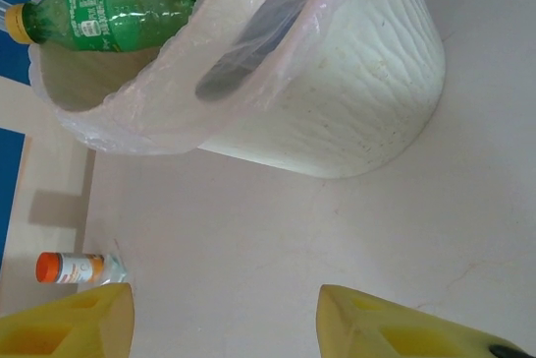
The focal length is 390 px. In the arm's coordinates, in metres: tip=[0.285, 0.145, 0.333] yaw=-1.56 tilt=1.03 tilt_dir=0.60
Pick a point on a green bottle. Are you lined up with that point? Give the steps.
Green bottle: at (104, 12)
Going straight down, the gripper lands at: (487, 298)
Gap right in the image ≈ -0.144 m
Gap up in the image ≈ 0.188 m
Image right, in the arm's axes = (cos(yaw), sin(yaw)) = (cos(-1.56), sin(-1.56)) = (0.011, -1.000)
Image up, in the arm's axes = (-sin(yaw), cos(yaw)) = (1.000, 0.011)
Move = gap right × image right + gap up × image up = -0.144 × (0.011, -1.000) + 0.188 × (1.000, 0.011) = (0.186, 0.146) m
Target = tip + move = (0.285, 0.145) + (0.186, 0.146) = (0.471, 0.291) m
Distance to move = √(0.186² + 0.146²) = 0.236 m
Lined up (within 0.02 m)? 0.236 ≥ 0.02, so no
